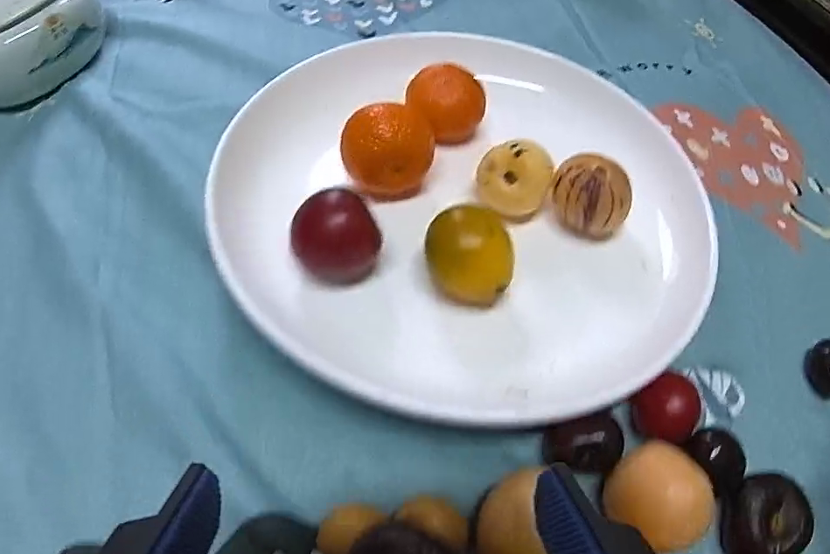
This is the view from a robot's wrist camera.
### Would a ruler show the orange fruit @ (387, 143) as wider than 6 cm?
No

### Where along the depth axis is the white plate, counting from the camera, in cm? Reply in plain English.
The camera sees the white plate at a depth of 23.3 cm.

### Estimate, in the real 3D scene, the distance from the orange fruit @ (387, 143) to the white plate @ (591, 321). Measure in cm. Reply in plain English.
Straight-line distance, the orange fruit @ (387, 143) to the white plate @ (591, 321): 12.4 cm.

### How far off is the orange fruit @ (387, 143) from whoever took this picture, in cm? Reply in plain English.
The estimated depth of the orange fruit @ (387, 143) from the camera is 23.6 cm.

